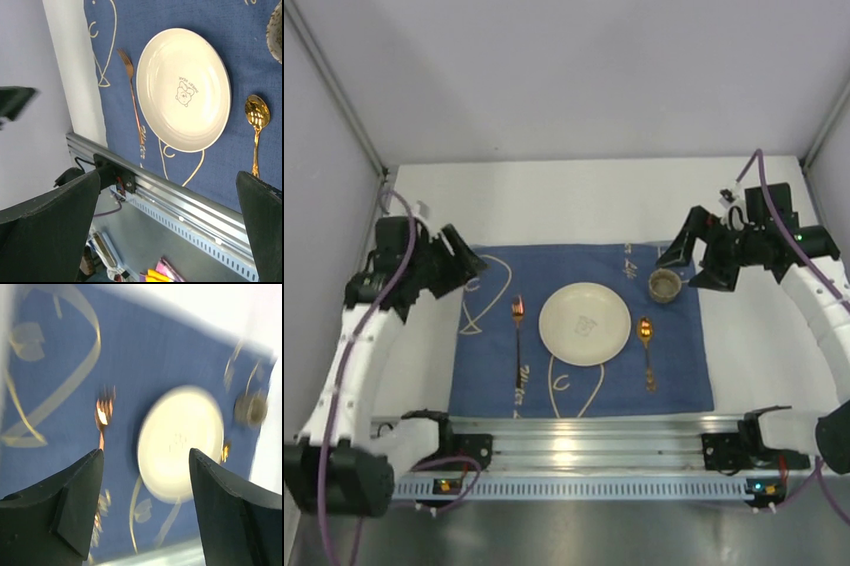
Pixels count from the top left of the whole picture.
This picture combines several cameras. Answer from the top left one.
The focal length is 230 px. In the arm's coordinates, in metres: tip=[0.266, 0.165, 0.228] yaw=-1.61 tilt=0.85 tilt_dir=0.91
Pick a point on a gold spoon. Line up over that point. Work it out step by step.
Gold spoon: pixel (257, 126)
Spot straight below the gripper: (280, 109)
Gap right in the image: about -0.027 m
Gap up in the image: about -0.030 m
Image right, in the arm's axes = (cos(yaw), sin(yaw)) = (cos(-1.61), sin(-1.61)) = (-0.039, -0.999)
Image up, in the arm's axes = (-sin(yaw), cos(yaw)) = (0.999, -0.039)
Move = gap right * image right + gap up * image up = -0.027 * (-0.039, -0.999) + (-0.030) * (0.999, -0.039) = (-0.029, 0.028) m
Goal = tip + move = (0.266, 0.165) + (-0.029, 0.028) = (0.237, 0.193) m
Length of the move = sqrt((-0.029)^2 + 0.028^2) = 0.040 m
Already lined up (within 0.02 m)? 0.040 >= 0.02, so no
